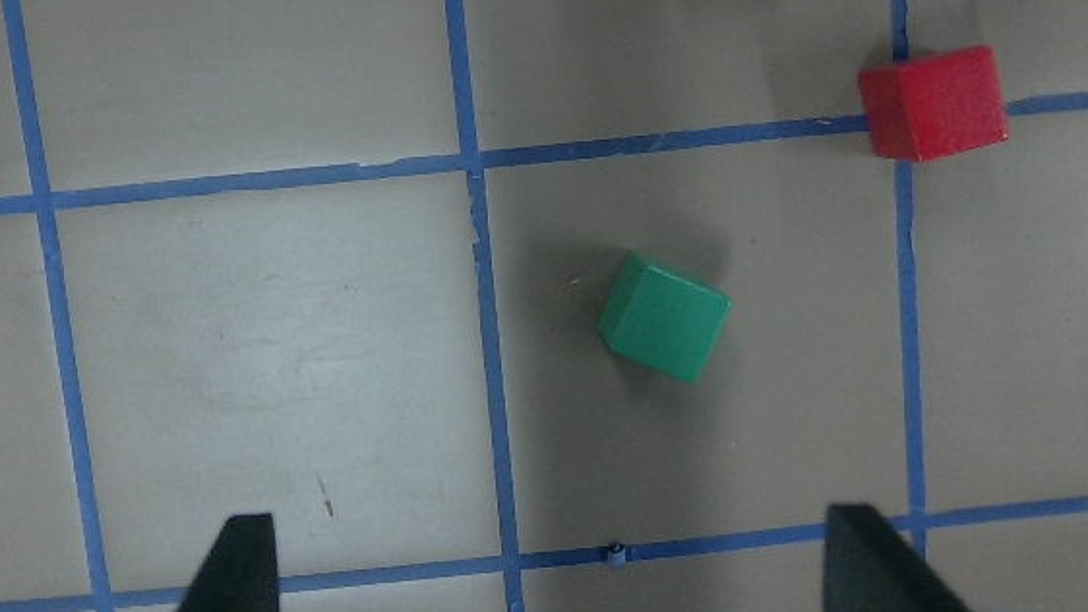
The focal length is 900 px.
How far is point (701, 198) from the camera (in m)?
0.504
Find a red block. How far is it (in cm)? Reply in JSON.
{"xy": [936, 107], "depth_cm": 45.3}
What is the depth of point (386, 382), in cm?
51.1
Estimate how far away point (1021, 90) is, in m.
0.502
